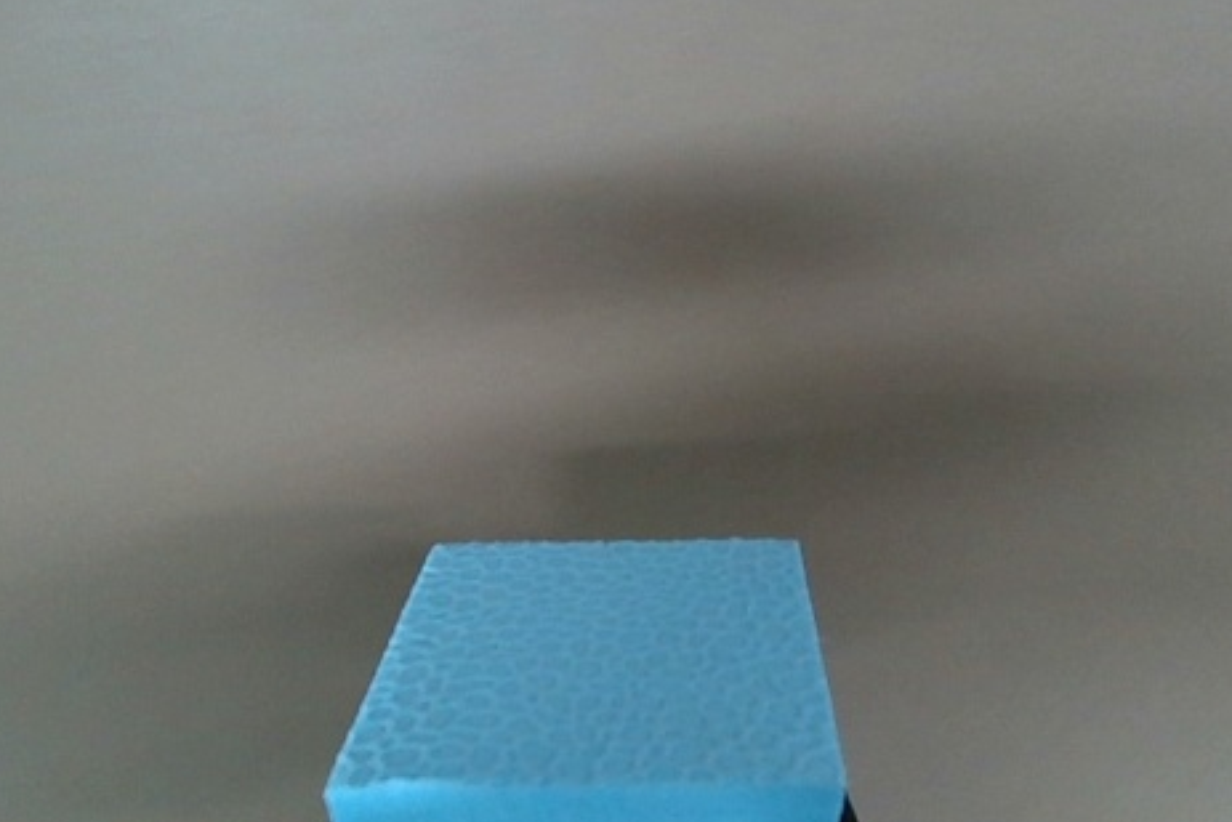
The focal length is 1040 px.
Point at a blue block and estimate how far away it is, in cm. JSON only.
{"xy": [586, 786], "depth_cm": 11.5}
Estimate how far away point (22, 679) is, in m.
0.245
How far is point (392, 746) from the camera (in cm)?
12.1
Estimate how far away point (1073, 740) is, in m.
0.288
